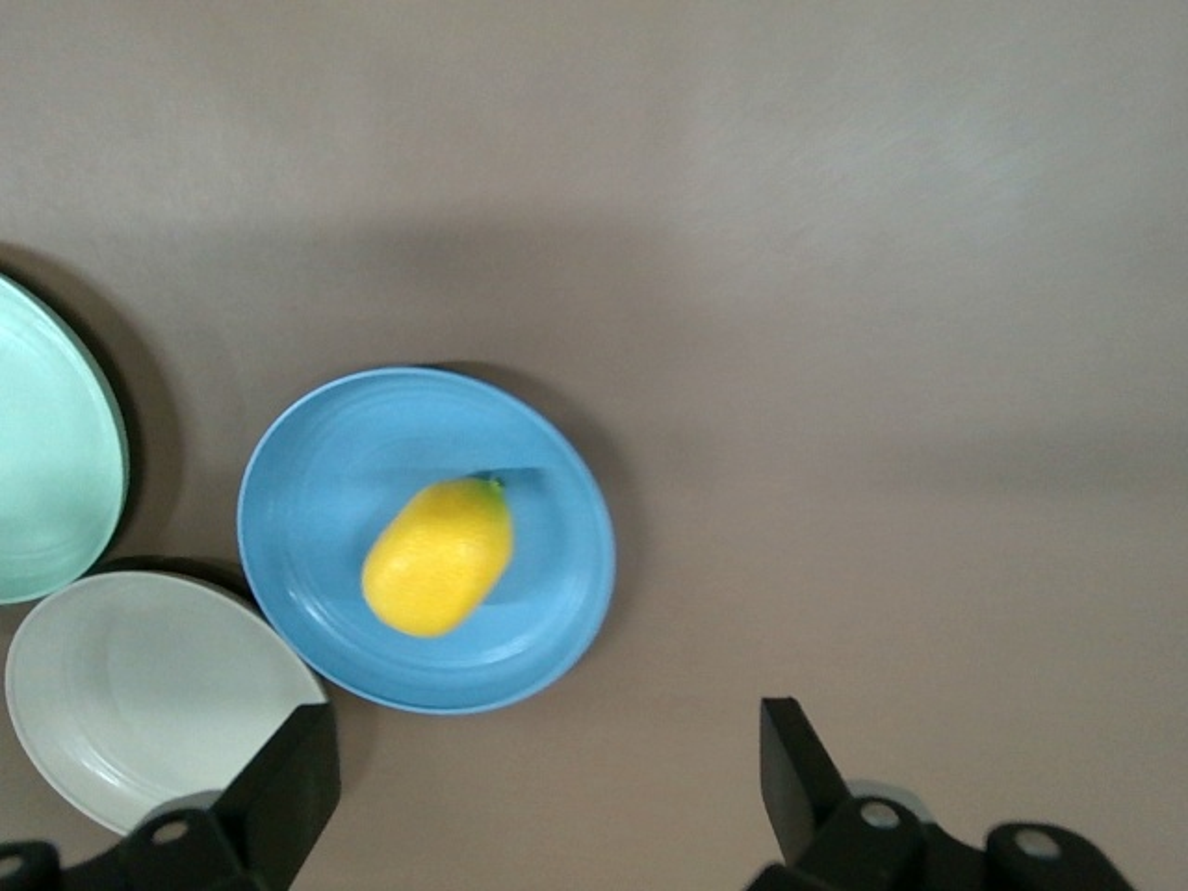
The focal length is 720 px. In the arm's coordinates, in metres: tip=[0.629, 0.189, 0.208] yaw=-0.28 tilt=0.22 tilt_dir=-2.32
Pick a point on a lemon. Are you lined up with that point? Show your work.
Lemon: at (439, 557)
Spot straight below the gripper: (616, 432)
Offset right in the picture: about -0.077 m
Offset up in the picture: about -0.043 m
Picture right, in the arm's axes = (cos(yaw), sin(yaw)) = (cos(-0.28), sin(-0.28)) = (0.961, -0.276)
Picture up, in the arm's axes = (-sin(yaw), cos(yaw)) = (0.276, 0.961)
Move = offset right * picture right + offset up * picture up = -0.077 * (0.961, -0.276) + (-0.043) * (0.276, 0.961) = (-0.086, -0.020) m
Goal = tip + move = (0.629, 0.189) + (-0.086, -0.020) = (0.543, 0.169) m
Length of the move = sqrt((-0.086)^2 + (-0.020)^2) = 0.088 m
Lined up (within 0.02 m)? 0.088 >= 0.02, so no
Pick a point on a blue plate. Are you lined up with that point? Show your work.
Blue plate: at (340, 463)
Spot straight below the gripper: (616, 432)
Offset right in the picture: about -0.145 m
Offset up in the picture: about -0.017 m
Picture right, in the arm's axes = (cos(yaw), sin(yaw)) = (cos(-0.28), sin(-0.28)) = (0.961, -0.276)
Picture up, in the arm's axes = (-sin(yaw), cos(yaw)) = (0.276, 0.961)
Move = offset right * picture right + offset up * picture up = -0.145 * (0.961, -0.276) + (-0.017) * (0.276, 0.961) = (-0.144, 0.024) m
Goal = tip + move = (0.629, 0.189) + (-0.144, 0.024) = (0.485, 0.213) m
Length of the move = sqrt((-0.144)^2 + 0.024^2) = 0.146 m
Lined up (within 0.02 m)? 0.146 >= 0.02, so no
